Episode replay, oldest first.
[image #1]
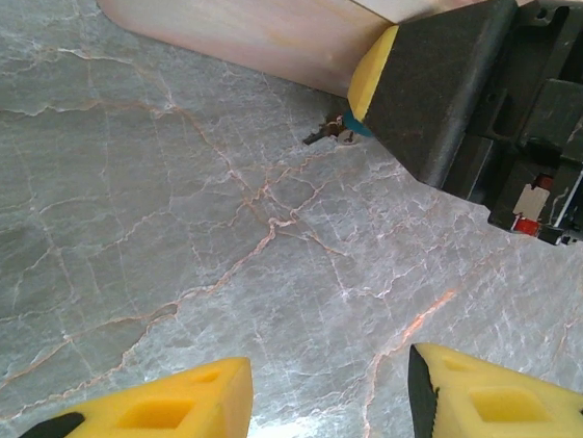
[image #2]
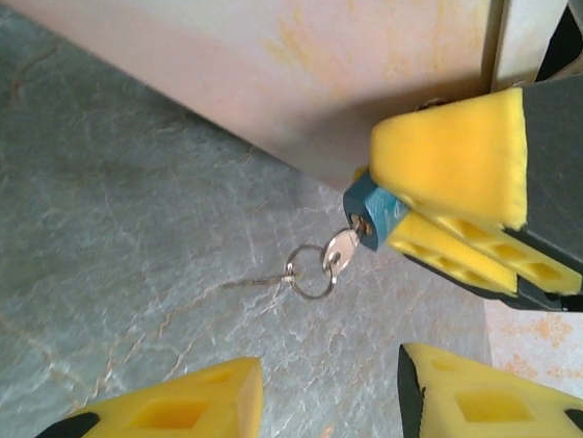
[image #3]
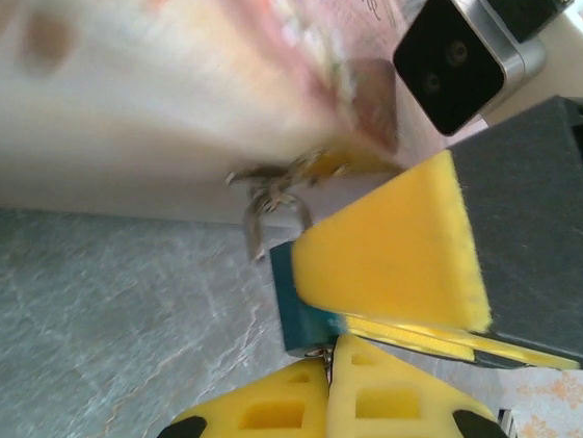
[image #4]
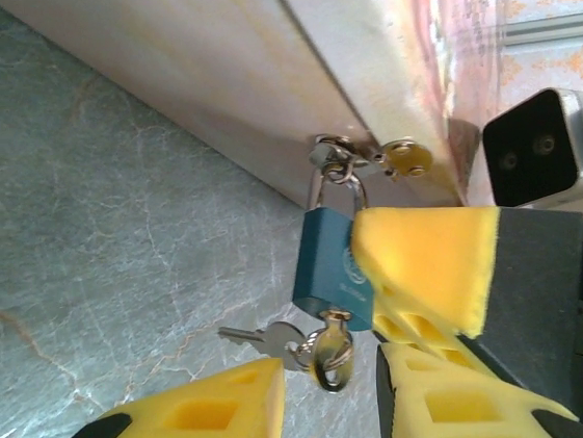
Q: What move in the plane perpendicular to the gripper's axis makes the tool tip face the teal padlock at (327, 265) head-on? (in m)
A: Left: 0.001 m; up: 0.016 m
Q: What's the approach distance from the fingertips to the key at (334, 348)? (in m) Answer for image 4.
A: 0.007 m
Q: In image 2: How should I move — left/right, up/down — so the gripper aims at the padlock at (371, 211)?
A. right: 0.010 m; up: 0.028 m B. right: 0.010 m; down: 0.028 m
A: A.
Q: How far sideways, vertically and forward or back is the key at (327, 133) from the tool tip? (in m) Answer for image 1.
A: Left: 0.002 m; up: 0.018 m; forward: 0.138 m
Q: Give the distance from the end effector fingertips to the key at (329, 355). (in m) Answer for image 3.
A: 0.008 m
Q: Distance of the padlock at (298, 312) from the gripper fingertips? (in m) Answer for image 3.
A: 0.015 m
